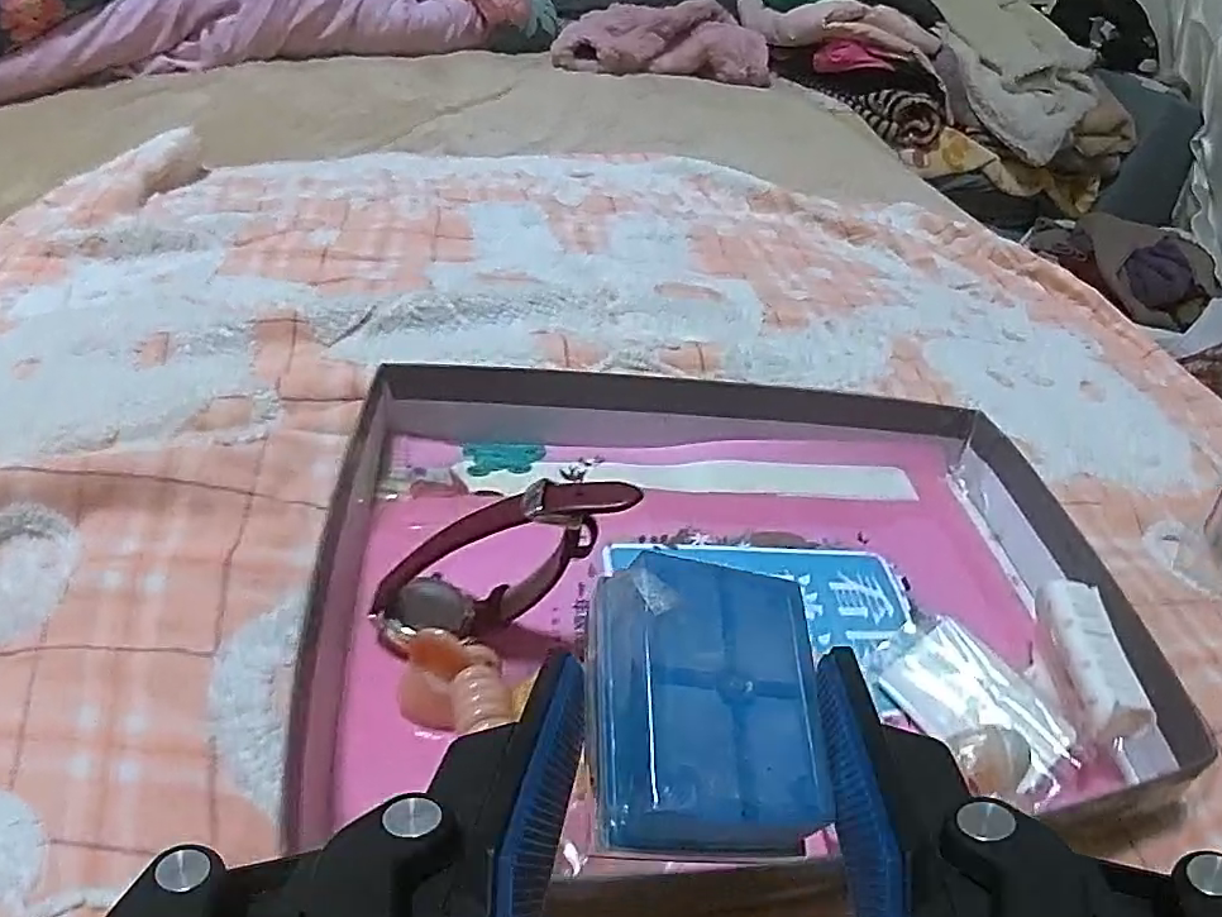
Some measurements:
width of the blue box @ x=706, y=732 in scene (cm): 3.1
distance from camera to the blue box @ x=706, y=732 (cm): 9.8
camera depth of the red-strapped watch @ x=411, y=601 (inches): 9.9
